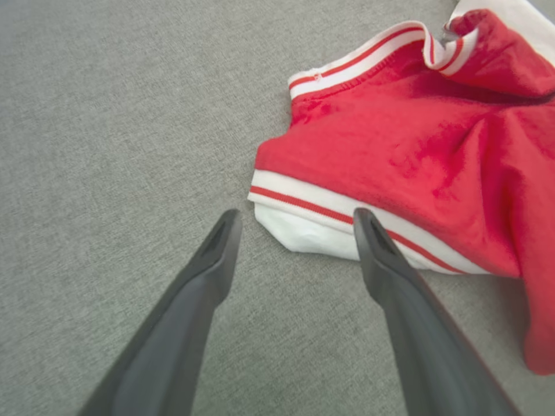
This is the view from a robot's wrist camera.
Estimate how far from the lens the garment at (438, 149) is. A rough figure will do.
I'd estimate 15 cm.
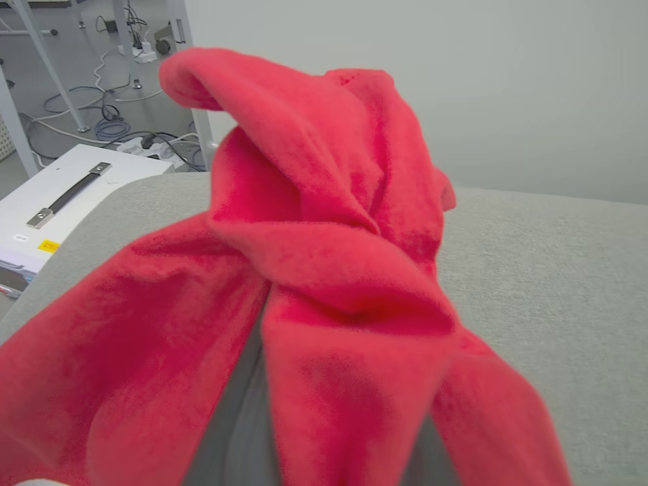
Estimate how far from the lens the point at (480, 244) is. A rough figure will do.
I'd estimate 32 cm.
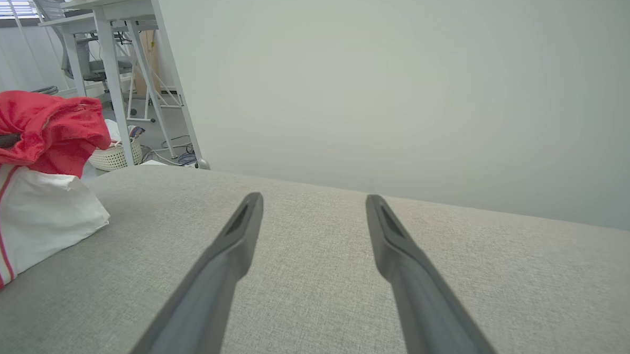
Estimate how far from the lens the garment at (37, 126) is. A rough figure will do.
I'd estimate 26 cm.
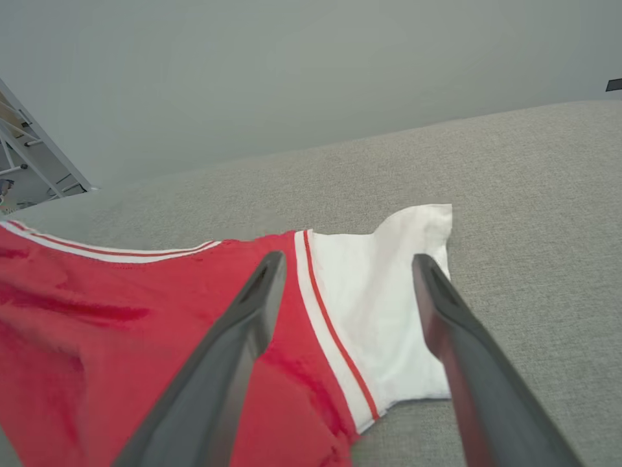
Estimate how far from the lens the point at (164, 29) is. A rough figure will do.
I'd estimate 54 cm.
